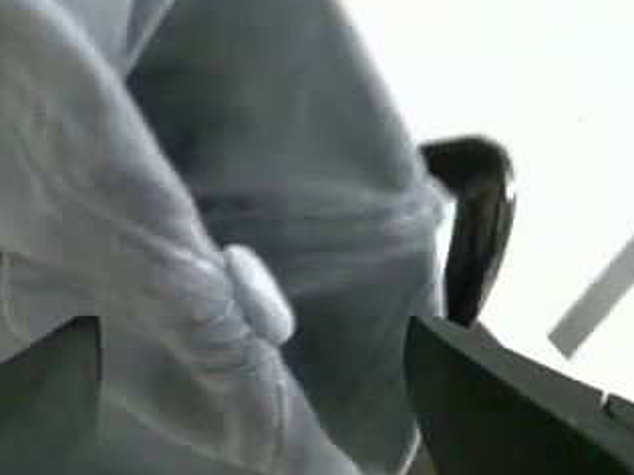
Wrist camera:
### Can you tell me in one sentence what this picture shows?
It's a blurry close-up of folded greyish fabric with a dark, shiny curved object beside it, a bright white surface at the right, and dark gripper jaws at the lower edges.

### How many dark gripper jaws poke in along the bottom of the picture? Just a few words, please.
Two gripper jaws

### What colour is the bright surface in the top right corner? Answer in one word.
White

### Give me the depth of the spot at pixel 51,168. Use m. Answer in a sentence.
It's roughly 0.089 meters from the lens.

### Is the point at 172,65 further away from the camera than the point at 284,455?
Yes

